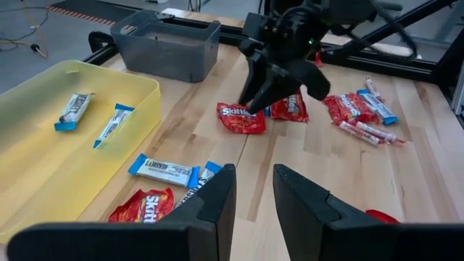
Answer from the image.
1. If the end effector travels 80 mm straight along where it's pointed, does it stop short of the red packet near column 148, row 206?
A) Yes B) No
A) Yes
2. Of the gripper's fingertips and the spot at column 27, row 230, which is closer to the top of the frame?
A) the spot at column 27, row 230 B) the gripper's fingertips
B) the gripper's fingertips
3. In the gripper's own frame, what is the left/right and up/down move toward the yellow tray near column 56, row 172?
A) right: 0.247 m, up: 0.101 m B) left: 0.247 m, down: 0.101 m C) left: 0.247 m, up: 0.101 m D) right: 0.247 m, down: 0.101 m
B) left: 0.247 m, down: 0.101 m
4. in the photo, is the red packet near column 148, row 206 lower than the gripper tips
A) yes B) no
A) yes
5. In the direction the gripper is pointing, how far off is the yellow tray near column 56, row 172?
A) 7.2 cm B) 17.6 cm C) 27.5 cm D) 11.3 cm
B) 17.6 cm
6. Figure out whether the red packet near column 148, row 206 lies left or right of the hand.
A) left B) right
A) left
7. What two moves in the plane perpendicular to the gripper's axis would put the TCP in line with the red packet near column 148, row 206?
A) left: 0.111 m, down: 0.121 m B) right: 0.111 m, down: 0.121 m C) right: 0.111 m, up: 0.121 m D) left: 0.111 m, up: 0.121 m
A) left: 0.111 m, down: 0.121 m
